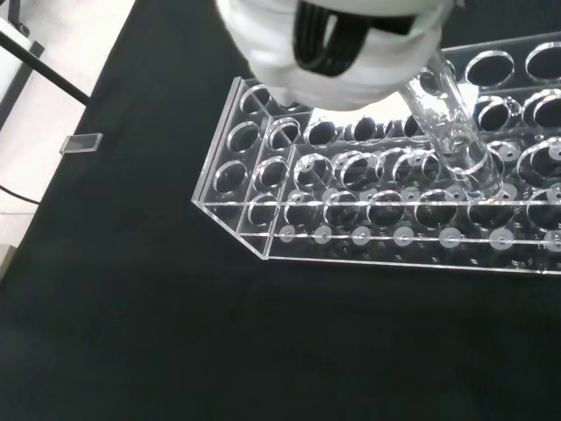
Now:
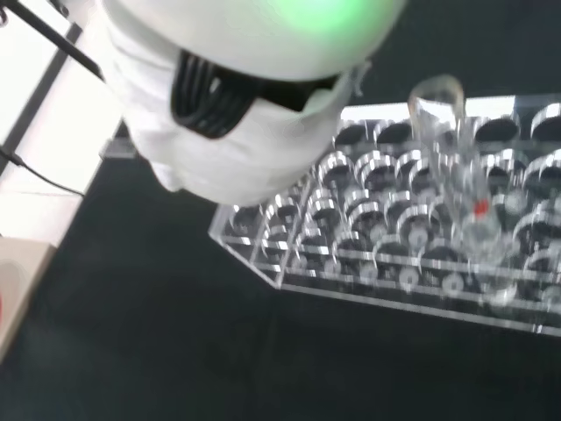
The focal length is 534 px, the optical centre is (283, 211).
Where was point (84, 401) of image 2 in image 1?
[64, 396]
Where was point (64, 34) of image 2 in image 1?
[27, 49]
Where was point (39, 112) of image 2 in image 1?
[2, 129]
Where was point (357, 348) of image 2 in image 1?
[354, 311]
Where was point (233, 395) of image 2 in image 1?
[226, 373]
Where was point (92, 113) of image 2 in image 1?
[57, 127]
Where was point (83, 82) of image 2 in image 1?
[46, 97]
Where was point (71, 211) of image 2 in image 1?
hidden
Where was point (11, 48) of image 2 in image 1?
out of view
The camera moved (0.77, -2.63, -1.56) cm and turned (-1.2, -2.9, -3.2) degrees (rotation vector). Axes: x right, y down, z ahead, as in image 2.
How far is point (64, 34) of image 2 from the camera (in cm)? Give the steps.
Match in image 1: (27, 49)
Lens distortion: small
Corrected for the turn = (27, 49) rotated by (1.2, 2.9, 3.2) degrees = (67, 27)
Shift in y = 27 - 34 = -7 px, too small to triangulate
Depth ≈ 250.6 cm
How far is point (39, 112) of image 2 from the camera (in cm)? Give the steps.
Match in image 1: (2, 129)
Lens distortion: small
Corrected for the turn = (2, 129) rotated by (1.2, 2.9, 3.2) degrees = (40, 105)
Shift in y = 105 - 112 = -7 px, too small to triangulate
Depth ≈ 226.7 cm
